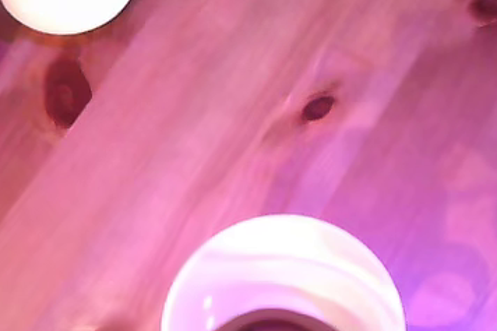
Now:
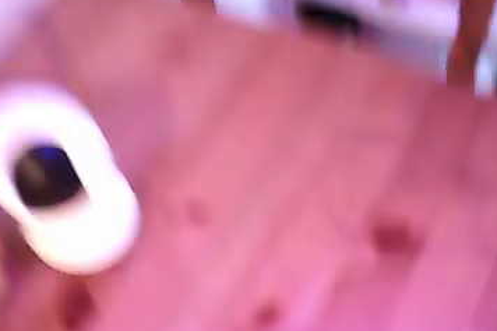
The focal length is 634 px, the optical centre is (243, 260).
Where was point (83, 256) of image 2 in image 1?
[66, 12]
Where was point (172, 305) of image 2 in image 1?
[190, 85]
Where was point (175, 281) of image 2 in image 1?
[194, 54]
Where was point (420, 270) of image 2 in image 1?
out of view
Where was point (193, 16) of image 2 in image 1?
out of view
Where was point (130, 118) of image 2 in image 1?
out of view
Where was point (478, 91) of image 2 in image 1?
out of view
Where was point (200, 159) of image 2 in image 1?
out of view
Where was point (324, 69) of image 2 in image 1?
out of view
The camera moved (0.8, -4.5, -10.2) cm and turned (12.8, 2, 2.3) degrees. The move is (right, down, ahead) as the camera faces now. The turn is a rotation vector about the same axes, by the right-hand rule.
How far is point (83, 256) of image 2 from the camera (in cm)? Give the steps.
In image 1: (66, 12)
Lens distortion: small
With the camera's turn undone = (66, 12) rotated by (-12.8, -2, -2.3) degrees = (46, 170)
Shift in y = 170 - 256 = -86 px
Pixels from centre = 170 - 260 = -90 px
Depth = (focal length * move down - pixels from centre * move ahead) / shift = (634 * (-4.5) - (-90) * (-10.2)) / (-86) = (-2853 - 918) / (-86) = -3771 / (-86) = 43.8 cm
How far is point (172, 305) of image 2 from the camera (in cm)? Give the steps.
In image 1: (190, 85)
Lens distortion: small
With the camera's turn undone = (190, 85) rotated by (-12.8, -2, -2.3) degrees = (166, 233)
Shift in y = 233 - 305 = -72 px
Pixels from centre = 233 - 260 = -27 px
Depth = (focal length * move down - pixels from centre * move ahead) / shift = (634 * (-4.5) - (-27) * (-10.2)) / (-72) = (-2853 - 275.4) / (-72) = -3128.4 / (-72) = 43.5 cm
